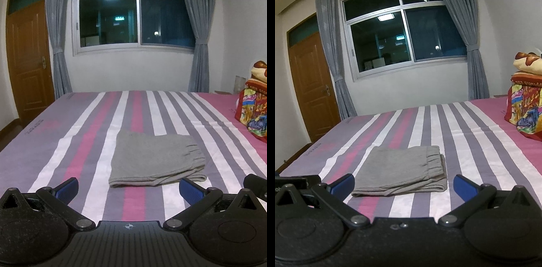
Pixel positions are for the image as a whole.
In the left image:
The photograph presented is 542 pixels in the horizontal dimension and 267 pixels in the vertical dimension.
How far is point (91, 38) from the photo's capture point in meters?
1.600

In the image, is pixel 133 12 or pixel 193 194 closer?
pixel 193 194

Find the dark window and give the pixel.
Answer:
(135, 22)

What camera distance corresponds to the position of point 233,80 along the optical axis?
1.527 metres

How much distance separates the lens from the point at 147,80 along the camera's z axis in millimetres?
1799

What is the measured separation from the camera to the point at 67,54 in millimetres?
1582

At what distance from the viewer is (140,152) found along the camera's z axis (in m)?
0.479

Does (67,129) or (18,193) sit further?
(67,129)

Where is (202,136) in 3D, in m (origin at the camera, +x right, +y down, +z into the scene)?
(0.293, 0.012, 0.598)

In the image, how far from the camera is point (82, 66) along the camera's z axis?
65.54 inches

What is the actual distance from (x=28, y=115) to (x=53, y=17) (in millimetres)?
1413

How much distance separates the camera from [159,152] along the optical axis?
0.483 metres

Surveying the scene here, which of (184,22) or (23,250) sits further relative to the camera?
(184,22)

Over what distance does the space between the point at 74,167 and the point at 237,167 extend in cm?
53.6

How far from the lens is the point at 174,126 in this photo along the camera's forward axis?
0.649 meters

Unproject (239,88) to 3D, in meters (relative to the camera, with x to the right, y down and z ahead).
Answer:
(1.209, -0.513, 1.378)

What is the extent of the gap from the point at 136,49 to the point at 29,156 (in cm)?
168.2

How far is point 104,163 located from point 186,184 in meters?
0.350
